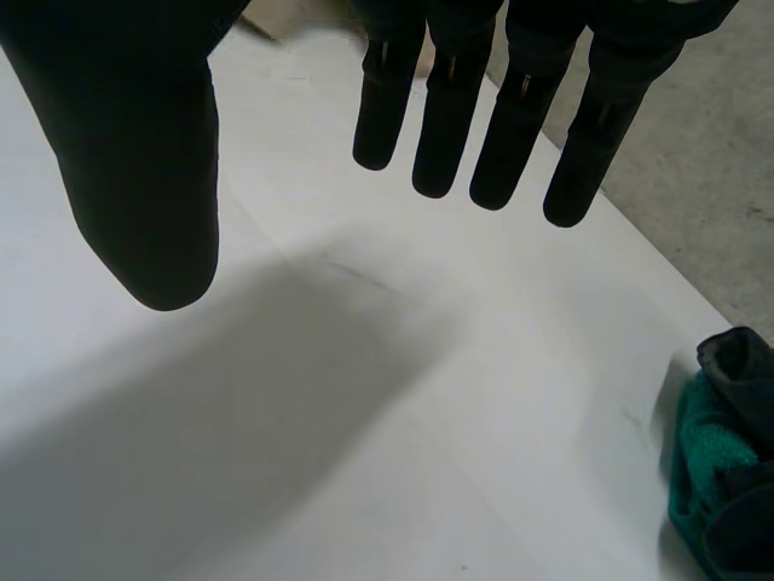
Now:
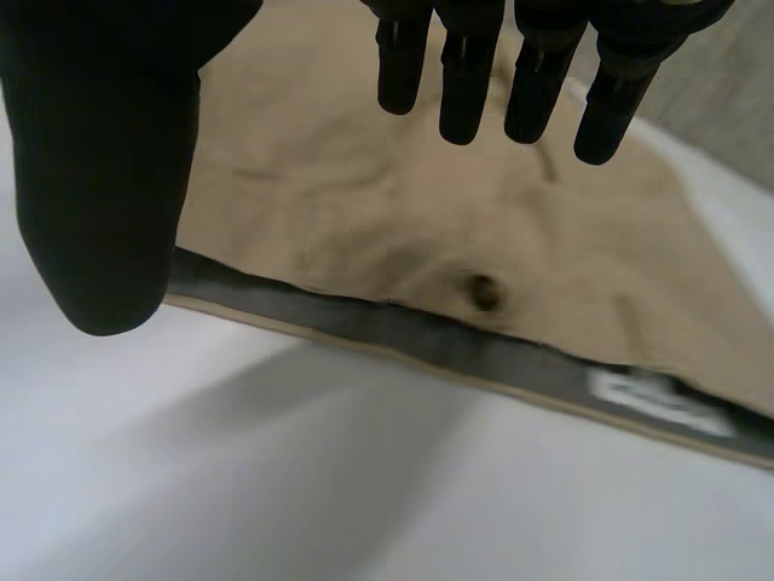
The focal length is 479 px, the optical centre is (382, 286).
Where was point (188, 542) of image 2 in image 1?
out of view
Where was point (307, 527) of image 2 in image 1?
out of view
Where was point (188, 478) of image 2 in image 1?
out of view
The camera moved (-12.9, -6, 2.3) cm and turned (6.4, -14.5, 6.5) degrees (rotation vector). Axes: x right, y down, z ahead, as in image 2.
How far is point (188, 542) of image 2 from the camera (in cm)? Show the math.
Match in image 1: out of view, so can't triangulate
Estimated depth ~ 13.9 cm
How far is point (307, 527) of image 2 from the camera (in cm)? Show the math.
Match in image 1: out of view, so can't triangulate
Estimated depth ~ 15.0 cm
